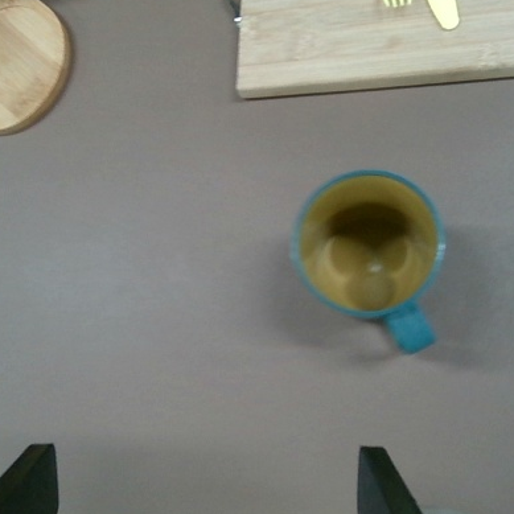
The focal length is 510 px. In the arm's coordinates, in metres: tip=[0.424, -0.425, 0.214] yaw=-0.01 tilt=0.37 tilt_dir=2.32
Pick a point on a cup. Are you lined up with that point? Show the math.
Cup: at (369, 245)
Spot straight below the gripper: (306, 416)
Gap right in the picture ≈ 0.053 m
Gap up in the picture ≈ 0.122 m
Picture right, in the arm's axes = (cos(yaw), sin(yaw)) = (cos(-0.01), sin(-0.01)) = (1.000, -0.010)
Picture up, in the arm's axes = (-sin(yaw), cos(yaw)) = (0.010, 1.000)
Move = gap right · picture right + gap up · picture up = 0.053 · (1.000, -0.010) + 0.122 · (0.010, 1.000) = (0.054, 0.121) m
New position = tip + move = (0.424, -0.425) + (0.054, 0.121) = (0.478, -0.304) m
Length of the move = √(0.054² + 0.121²) = 0.133 m
Lined up (within 0.02 m)? 0.133 ≥ 0.02, so no
